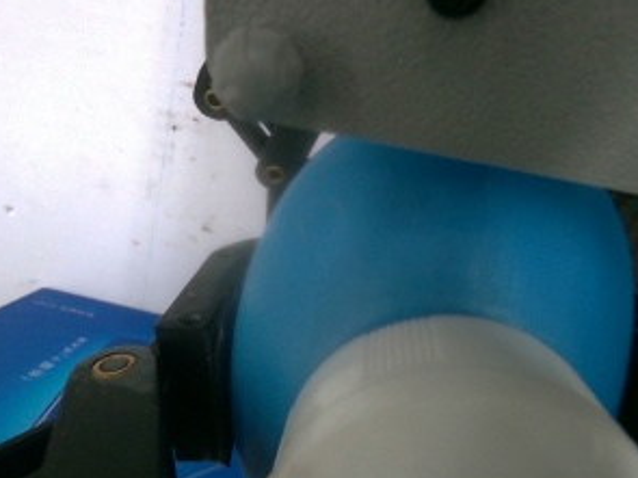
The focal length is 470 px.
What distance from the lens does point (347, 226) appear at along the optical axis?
70mm

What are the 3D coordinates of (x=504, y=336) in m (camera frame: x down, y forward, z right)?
(0.012, 0.059, 0.024)

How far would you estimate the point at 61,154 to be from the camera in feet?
1.17

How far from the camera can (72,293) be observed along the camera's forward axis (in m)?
0.39

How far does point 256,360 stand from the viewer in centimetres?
7.6

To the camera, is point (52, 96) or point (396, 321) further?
point (52, 96)

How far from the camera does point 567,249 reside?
2.66 inches

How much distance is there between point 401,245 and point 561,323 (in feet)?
0.09

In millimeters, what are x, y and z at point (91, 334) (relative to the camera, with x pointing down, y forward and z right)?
(66, 334, -157)

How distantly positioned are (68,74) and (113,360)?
0.33 m

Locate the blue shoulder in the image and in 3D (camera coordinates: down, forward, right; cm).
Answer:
[437, 297], at (0.8, 6.5, 1.7)

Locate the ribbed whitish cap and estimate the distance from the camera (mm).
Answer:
(470, 414), 46 mm

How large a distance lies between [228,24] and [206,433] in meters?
0.06

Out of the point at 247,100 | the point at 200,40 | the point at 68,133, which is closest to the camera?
the point at 247,100

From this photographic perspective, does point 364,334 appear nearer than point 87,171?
Yes

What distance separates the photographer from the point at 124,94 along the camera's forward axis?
34.1cm

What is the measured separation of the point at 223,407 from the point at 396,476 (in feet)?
0.15

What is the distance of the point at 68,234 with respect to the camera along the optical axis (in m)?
0.37

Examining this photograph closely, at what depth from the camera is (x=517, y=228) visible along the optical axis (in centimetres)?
6.6
